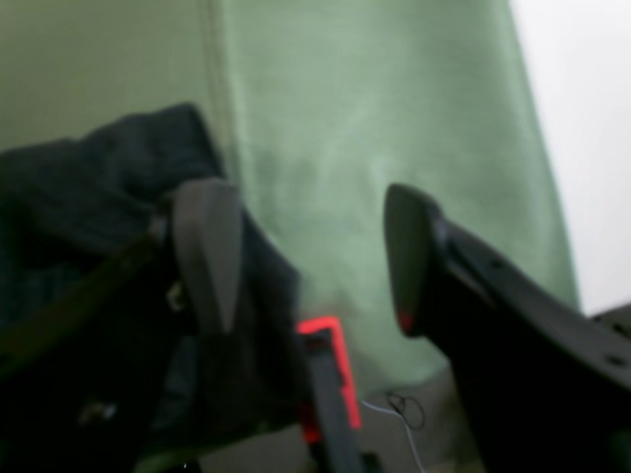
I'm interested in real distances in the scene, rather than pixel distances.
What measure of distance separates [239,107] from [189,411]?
0.146 m

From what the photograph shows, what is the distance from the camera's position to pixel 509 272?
0.239 feet

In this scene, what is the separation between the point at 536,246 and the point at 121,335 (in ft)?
0.655

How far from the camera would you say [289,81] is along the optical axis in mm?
189

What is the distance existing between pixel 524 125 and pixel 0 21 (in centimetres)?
27.6

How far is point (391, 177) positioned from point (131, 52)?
0.147 metres

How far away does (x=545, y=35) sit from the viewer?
21.3 centimetres

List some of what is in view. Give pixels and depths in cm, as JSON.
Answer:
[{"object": "red-orange clamp", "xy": [330, 368], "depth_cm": 15.7}]

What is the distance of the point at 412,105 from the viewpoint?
0.197 meters

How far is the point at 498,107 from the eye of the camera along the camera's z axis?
20.0 centimetres

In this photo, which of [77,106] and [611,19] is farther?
[611,19]

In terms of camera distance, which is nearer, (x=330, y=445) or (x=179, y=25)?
(x=330, y=445)

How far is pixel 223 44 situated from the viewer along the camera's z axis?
0.186 meters

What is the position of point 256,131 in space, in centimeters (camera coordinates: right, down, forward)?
(-3.0, -5.3, 18.4)

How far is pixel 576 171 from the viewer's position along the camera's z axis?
0.204m

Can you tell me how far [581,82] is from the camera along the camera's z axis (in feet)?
0.696

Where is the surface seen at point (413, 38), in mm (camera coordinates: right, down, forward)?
(54, -111, 201)
